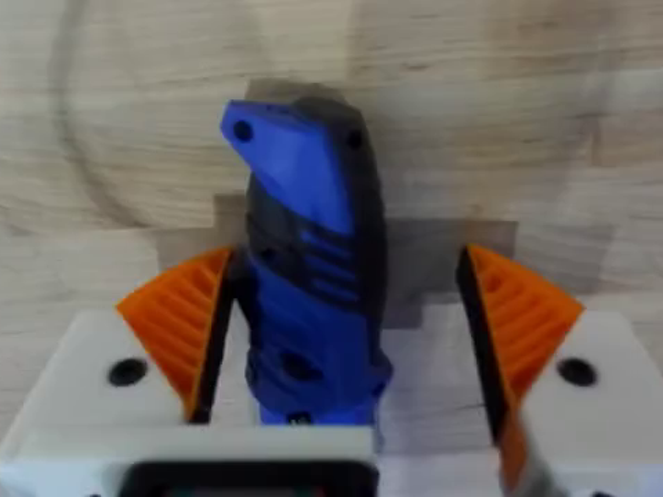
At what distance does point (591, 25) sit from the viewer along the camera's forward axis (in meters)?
0.167

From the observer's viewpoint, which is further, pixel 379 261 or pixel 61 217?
pixel 61 217

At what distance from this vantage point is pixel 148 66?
0.172m

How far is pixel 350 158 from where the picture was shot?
0.154 meters

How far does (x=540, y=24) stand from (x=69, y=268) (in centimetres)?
19.9

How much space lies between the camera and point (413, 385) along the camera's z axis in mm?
237

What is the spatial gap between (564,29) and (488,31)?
0.026m

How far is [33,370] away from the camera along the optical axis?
232mm

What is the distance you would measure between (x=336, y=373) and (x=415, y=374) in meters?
0.065

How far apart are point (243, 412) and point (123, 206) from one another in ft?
0.366

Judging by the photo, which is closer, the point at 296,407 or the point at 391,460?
the point at 296,407

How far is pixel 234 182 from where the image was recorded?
0.191 metres

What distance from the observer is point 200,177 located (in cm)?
19.0

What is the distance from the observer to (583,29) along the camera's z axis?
0.167 meters

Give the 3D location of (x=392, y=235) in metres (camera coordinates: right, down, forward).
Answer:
(0.025, -0.005, 0.201)

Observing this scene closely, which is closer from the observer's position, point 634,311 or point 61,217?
point 61,217

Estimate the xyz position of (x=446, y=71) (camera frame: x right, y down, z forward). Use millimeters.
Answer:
(40, -61, 173)

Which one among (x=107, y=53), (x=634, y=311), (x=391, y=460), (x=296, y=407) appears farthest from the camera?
(x=391, y=460)

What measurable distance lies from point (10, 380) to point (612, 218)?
27.0 centimetres

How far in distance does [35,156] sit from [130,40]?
58mm

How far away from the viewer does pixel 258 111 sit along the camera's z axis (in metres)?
0.156

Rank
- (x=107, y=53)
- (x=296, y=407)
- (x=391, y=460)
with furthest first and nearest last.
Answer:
(x=391, y=460) > (x=296, y=407) > (x=107, y=53)

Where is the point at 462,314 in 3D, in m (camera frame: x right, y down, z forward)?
(0.056, 0.028, 0.218)
